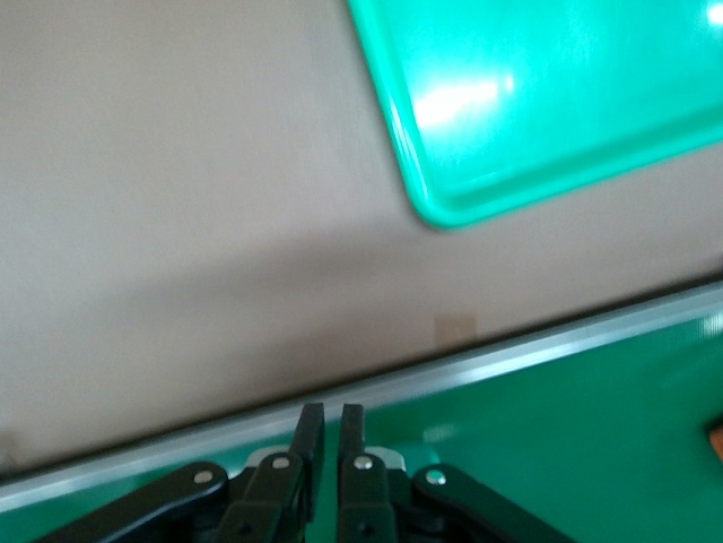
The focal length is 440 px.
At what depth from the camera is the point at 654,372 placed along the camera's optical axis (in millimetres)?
240

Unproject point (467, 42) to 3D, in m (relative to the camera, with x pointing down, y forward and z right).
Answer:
(-0.146, 0.275, 0.065)

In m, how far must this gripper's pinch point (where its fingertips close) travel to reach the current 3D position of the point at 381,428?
0.09

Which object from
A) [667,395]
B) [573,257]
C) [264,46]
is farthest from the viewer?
[573,257]

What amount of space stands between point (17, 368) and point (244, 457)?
7.88 inches

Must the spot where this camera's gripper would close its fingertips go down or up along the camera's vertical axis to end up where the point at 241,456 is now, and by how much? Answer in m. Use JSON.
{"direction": "down", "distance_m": 0.047}

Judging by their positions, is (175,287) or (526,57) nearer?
(526,57)

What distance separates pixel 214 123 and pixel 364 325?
0.17m

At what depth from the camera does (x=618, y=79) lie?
278 millimetres

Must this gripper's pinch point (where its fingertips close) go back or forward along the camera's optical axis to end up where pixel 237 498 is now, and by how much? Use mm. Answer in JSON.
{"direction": "back", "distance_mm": 55}

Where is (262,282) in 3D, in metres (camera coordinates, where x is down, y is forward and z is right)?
(0.006, 0.305, -0.071)

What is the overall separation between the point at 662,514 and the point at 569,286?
14.4cm

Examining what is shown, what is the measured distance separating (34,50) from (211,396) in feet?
0.84

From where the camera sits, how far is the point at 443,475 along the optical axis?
0.358 feet

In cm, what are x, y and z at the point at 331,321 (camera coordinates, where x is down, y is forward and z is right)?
(3.4, 30.9, -2.3)

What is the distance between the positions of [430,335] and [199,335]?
0.17 m

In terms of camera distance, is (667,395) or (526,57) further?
(526,57)

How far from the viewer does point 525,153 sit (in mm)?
286

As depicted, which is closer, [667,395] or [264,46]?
[667,395]

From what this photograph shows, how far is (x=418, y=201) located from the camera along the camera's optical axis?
269 millimetres

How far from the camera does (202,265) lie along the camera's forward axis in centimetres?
30.3

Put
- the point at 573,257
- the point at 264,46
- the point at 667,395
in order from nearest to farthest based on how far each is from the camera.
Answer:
the point at 667,395 → the point at 264,46 → the point at 573,257

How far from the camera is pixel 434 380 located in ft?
0.82

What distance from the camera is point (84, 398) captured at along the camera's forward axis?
1.058ft

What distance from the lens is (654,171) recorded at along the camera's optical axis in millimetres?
287

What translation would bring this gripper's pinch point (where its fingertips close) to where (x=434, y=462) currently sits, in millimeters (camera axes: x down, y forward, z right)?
(47, 83, 50)

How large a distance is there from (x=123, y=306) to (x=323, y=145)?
0.594 feet
